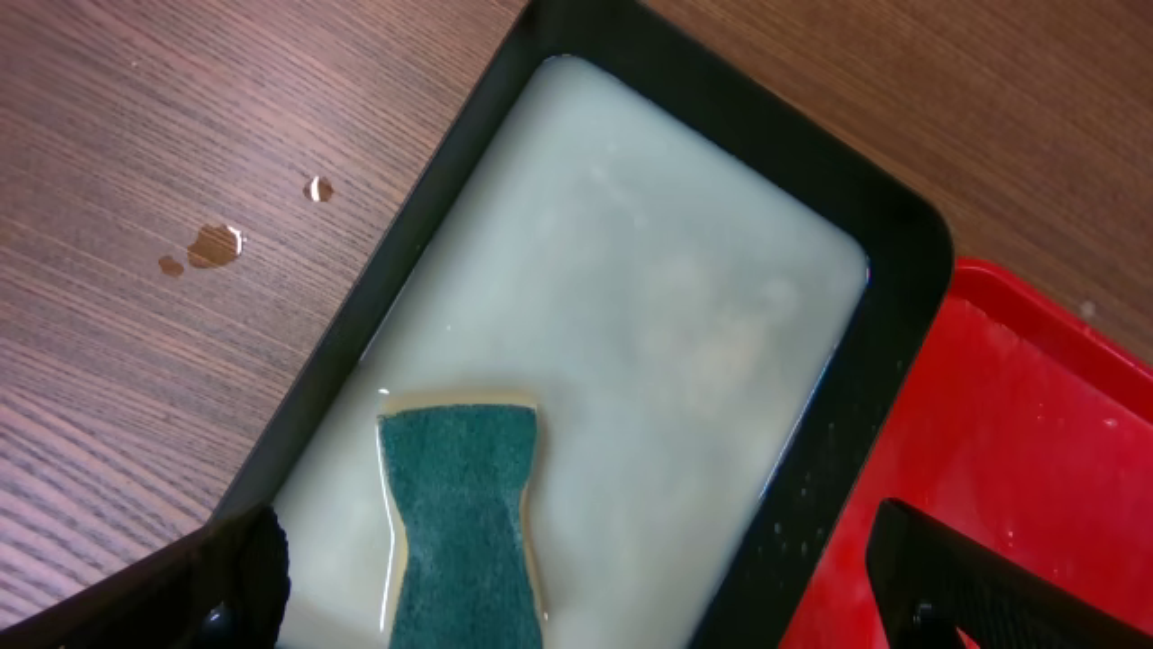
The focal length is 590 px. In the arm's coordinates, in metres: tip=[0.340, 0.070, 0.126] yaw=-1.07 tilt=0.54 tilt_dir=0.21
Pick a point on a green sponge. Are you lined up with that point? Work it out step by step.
Green sponge: pixel (458, 440)
Going straight down, the gripper lands at: (520, 443)
Offset right in the picture ~ -0.021 m
Offset up in the picture ~ 0.001 m
Picture right, in the arm's axes = (cos(yaw), sin(yaw)) = (cos(-1.07), sin(-1.07)) = (0.480, -0.877)
Picture up, in the arm's axes = (-sin(yaw), cos(yaw)) = (0.877, 0.480)
Move = offset right * picture right + offset up * picture up = -0.021 * (0.480, -0.877) + 0.001 * (0.877, 0.480) = (-0.009, 0.019) m
Target = tip + move = (0.340, 0.070) + (-0.009, 0.019) = (0.331, 0.089) m
Length of the move = sqrt((-0.009)**2 + 0.019**2) = 0.021 m
Lined up (within 0.02 m)? 0.021 >= 0.02, so no
